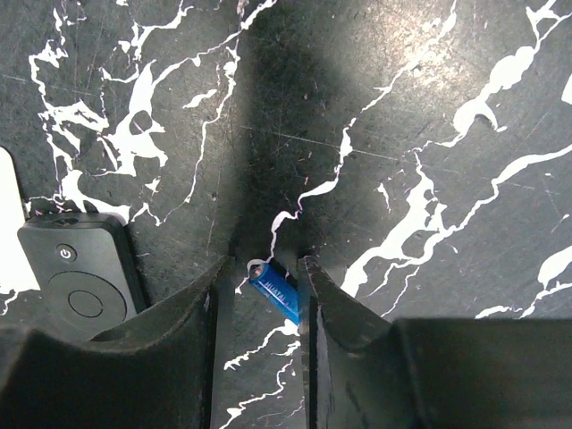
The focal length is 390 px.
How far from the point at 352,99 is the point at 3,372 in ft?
0.36

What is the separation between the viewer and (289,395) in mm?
191

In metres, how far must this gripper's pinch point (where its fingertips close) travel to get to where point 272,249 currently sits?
0.006

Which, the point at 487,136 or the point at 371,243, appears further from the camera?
the point at 371,243

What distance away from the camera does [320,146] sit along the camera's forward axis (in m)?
0.13

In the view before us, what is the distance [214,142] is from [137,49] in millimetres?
36

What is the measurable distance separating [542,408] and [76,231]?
5.70 inches

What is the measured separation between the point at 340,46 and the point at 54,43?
0.09m

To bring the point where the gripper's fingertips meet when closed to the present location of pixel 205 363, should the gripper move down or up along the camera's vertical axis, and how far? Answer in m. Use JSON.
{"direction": "down", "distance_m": 0.022}

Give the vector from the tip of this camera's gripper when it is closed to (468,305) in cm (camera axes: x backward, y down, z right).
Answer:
(-0.7, 1.7, 8.2)

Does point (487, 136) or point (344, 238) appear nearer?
point (487, 136)

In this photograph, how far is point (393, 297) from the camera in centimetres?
15.6

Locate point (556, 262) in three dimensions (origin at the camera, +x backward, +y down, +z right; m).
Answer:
(-0.143, 0.018, 0.100)

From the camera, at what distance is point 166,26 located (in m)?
0.11

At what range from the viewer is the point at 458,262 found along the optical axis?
0.15 meters

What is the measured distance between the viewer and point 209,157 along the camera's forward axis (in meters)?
0.13

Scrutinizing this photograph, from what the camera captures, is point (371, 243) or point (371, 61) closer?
point (371, 61)

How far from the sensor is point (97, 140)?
13.3 centimetres

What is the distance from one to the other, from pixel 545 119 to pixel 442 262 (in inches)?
2.31

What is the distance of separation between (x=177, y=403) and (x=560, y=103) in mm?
133

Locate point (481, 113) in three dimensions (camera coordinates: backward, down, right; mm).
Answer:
(-120, -31, 60)

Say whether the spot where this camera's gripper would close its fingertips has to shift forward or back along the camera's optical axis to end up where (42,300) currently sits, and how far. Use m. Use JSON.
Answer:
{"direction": "forward", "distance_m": 0.024}

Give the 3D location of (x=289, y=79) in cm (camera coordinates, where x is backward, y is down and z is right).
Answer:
(-11.9, -4.1, 0.1)

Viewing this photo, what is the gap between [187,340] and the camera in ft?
0.28

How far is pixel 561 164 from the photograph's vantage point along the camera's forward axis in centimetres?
12.5
